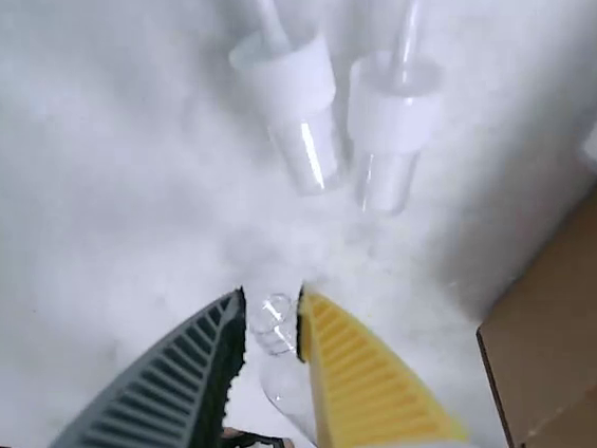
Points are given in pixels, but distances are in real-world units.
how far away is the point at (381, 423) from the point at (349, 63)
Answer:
approximately 8.7 centimeters
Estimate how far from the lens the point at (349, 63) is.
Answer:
approximately 12.6 centimeters
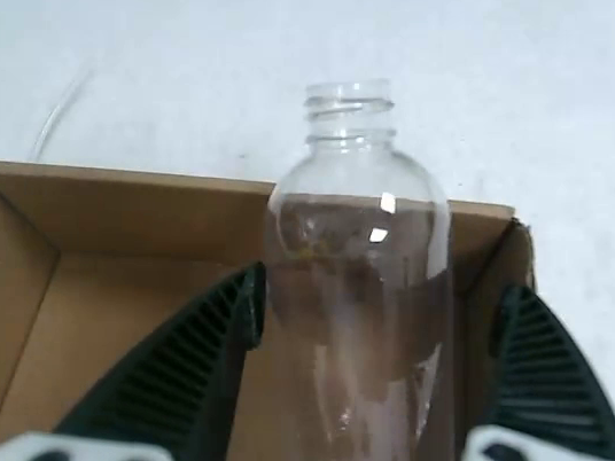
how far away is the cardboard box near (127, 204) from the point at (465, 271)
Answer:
approximately 11.0 centimeters
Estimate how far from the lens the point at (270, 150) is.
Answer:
approximately 22.8 centimeters
